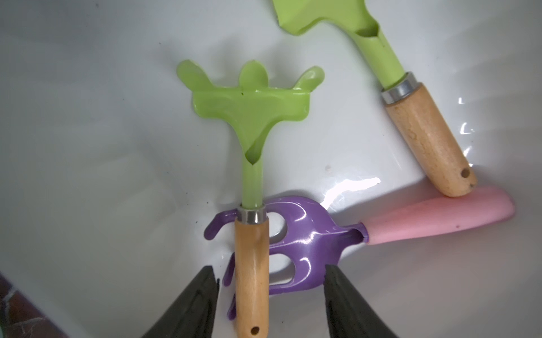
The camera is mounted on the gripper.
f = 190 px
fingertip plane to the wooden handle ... 1.7 cm
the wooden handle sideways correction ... Left by 1.1 cm
